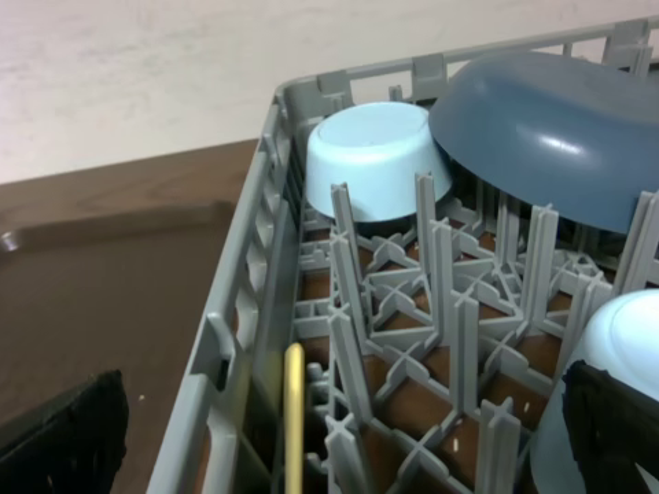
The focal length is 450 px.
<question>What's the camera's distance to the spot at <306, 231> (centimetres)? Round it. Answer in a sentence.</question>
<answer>From the lens, the spot at <306, 231> is about 39 centimetres away.</answer>
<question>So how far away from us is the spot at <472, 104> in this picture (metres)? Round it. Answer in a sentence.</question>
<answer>The distance from the camera to the spot at <472, 104> is 0.28 metres.</answer>
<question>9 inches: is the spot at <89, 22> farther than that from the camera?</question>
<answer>yes</answer>
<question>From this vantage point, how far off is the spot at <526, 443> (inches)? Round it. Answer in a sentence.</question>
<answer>In camera coordinates, the spot at <526, 443> has a depth of 8 inches.</answer>
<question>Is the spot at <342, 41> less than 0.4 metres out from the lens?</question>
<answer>no</answer>
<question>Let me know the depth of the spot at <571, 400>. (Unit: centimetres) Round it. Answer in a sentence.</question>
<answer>The distance between the lens and the spot at <571, 400> is 9 centimetres.</answer>
